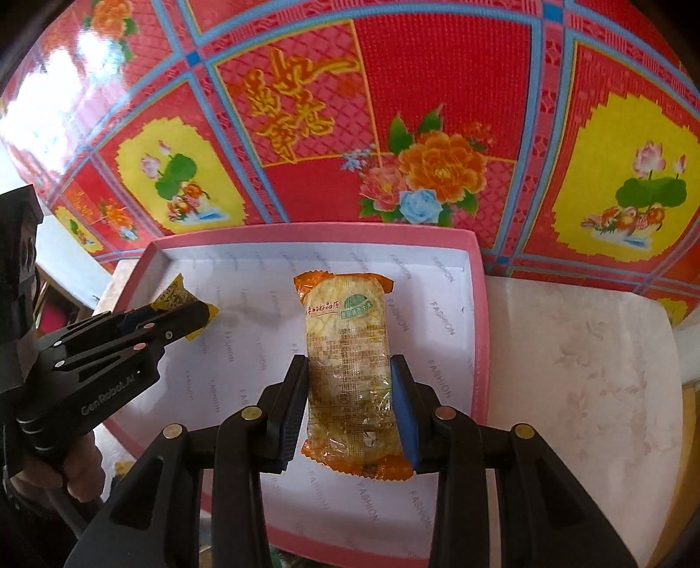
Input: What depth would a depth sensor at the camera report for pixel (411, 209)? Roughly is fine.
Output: 14 cm.
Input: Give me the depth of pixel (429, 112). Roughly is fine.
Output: 9 cm.
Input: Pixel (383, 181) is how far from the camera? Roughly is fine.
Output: 13 cm.
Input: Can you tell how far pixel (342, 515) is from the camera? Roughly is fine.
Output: 10 cm.
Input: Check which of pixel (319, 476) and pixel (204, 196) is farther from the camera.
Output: Pixel (204, 196).
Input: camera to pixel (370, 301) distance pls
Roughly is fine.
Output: 12 cm.
